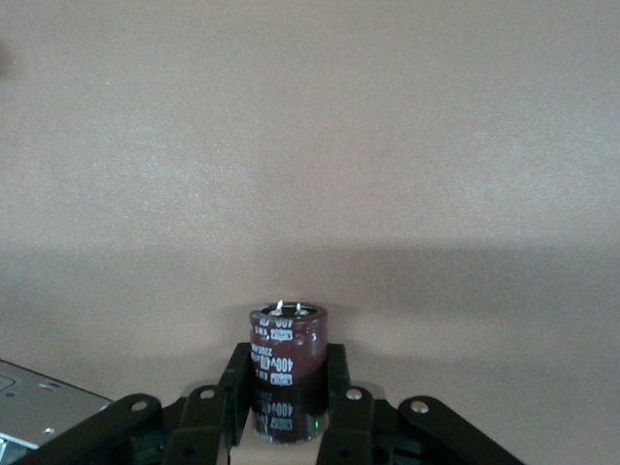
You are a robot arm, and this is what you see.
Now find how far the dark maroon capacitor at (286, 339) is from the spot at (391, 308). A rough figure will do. about 6 cm
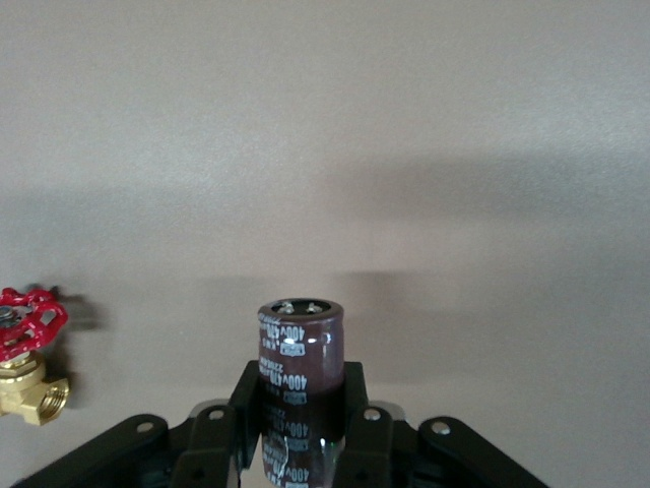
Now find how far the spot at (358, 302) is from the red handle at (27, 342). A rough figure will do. about 17 cm
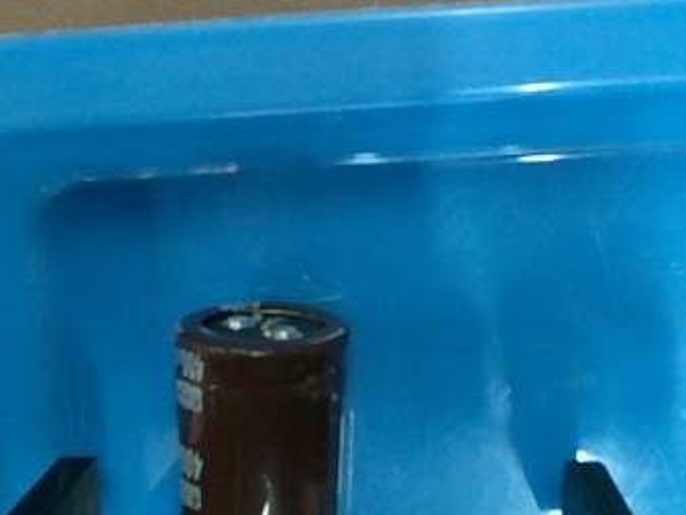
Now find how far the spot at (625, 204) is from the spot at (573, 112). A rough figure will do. about 3 cm
